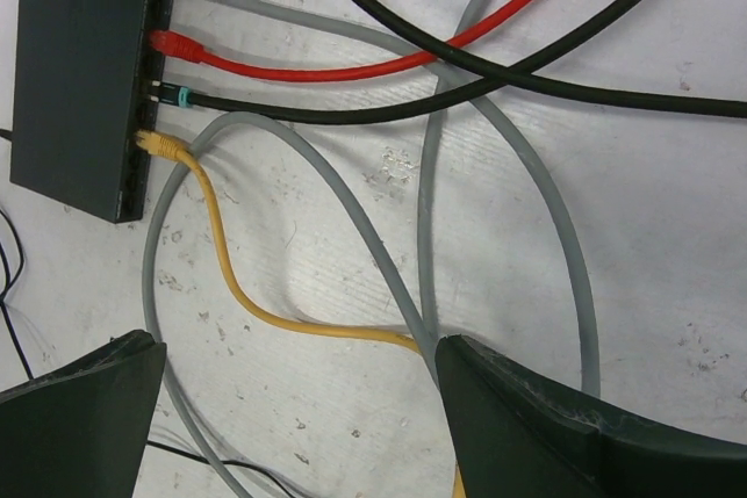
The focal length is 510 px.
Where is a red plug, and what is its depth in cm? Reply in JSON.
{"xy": [179, 47], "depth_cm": 28.7}
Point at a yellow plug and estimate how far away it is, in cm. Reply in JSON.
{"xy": [158, 144], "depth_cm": 30.5}
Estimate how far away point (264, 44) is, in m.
0.282
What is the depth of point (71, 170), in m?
0.326
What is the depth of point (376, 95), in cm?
26.3
